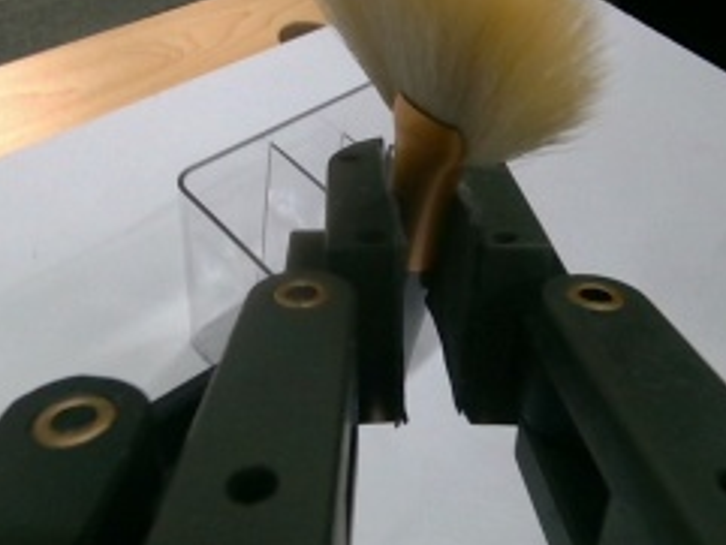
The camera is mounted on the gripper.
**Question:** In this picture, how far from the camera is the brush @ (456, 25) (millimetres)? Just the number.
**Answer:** 85

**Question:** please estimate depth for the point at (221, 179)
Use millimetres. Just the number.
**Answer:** 239

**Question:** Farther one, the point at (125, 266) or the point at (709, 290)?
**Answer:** point at (709, 290)

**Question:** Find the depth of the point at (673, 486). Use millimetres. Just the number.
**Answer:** 53

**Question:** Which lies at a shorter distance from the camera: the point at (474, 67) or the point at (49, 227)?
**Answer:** point at (474, 67)

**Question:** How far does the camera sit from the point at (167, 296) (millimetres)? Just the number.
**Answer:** 312

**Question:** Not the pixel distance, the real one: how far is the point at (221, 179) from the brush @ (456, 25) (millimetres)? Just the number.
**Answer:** 168

